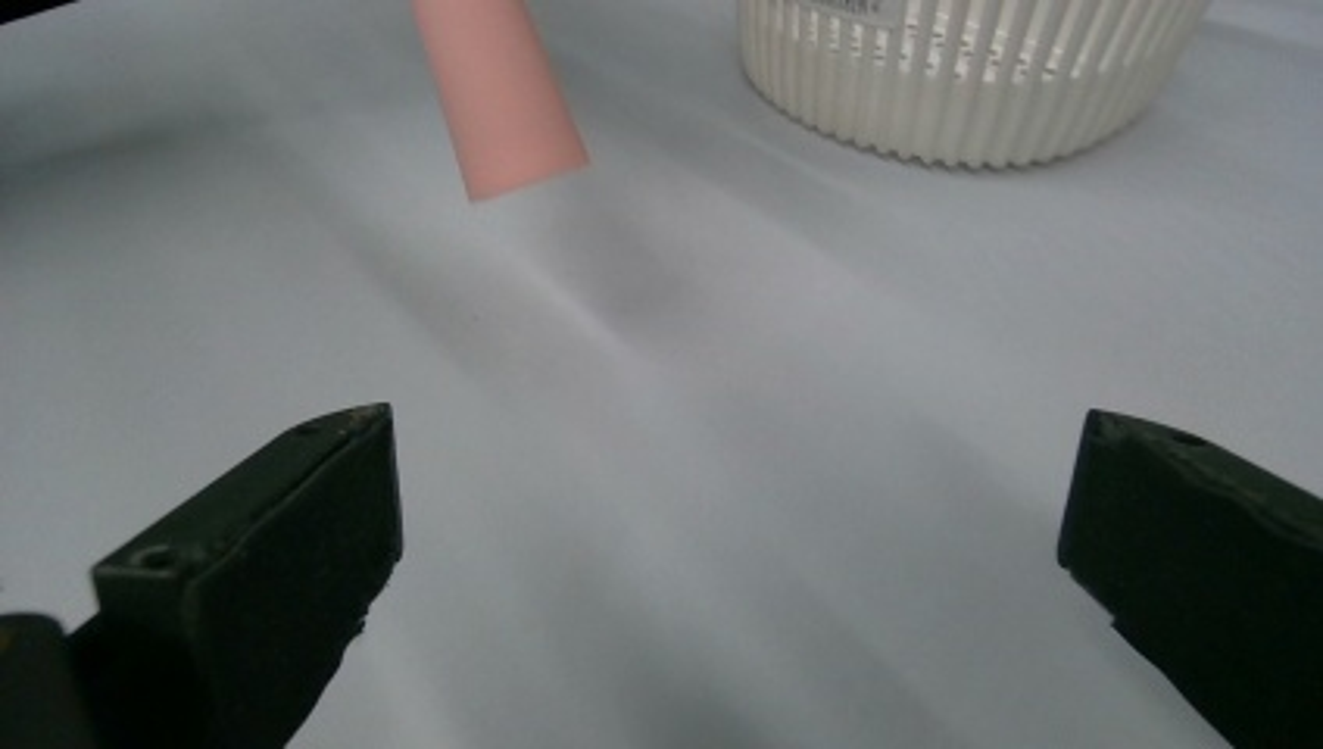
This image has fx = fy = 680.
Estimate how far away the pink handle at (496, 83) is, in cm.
14.6
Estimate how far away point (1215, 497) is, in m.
0.069
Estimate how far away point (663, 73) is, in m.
0.278
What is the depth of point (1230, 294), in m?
0.173
